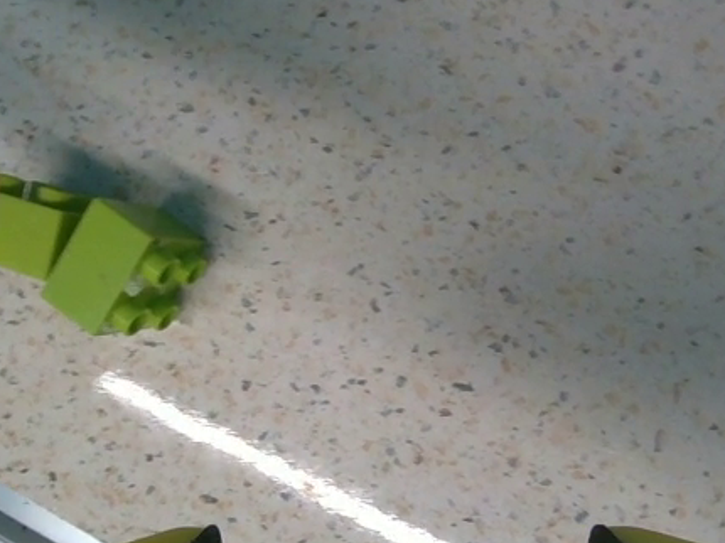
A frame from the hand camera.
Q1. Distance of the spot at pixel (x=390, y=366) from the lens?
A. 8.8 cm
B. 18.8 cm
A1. B.

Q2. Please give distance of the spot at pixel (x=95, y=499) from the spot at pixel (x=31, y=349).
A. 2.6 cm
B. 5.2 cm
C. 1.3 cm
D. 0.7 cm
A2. B.

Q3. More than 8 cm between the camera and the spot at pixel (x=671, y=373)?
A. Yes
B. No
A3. A.

